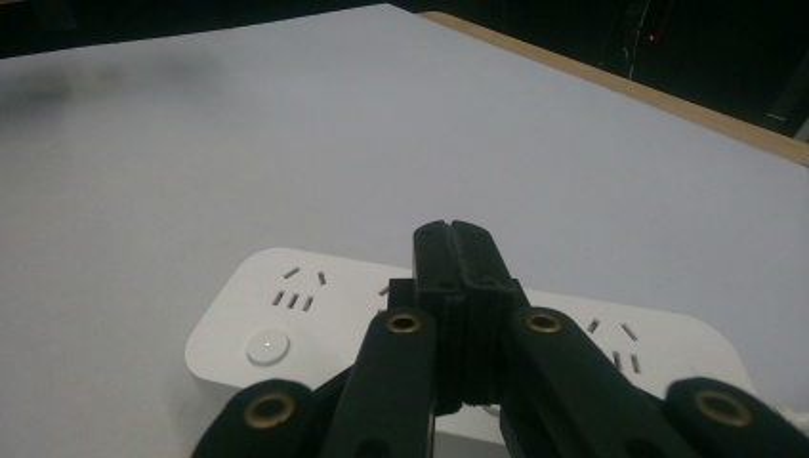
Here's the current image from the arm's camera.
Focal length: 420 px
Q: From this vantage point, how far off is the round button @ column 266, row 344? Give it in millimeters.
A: I'd say 152 millimeters.
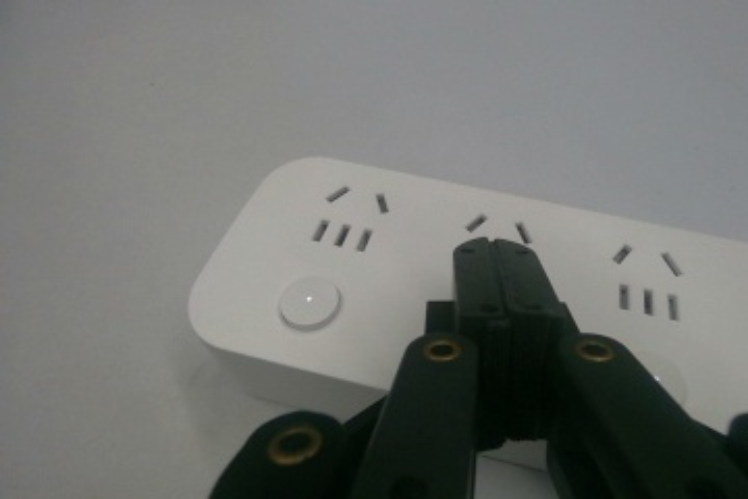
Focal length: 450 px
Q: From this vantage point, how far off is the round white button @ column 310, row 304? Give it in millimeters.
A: I'd say 112 millimeters.
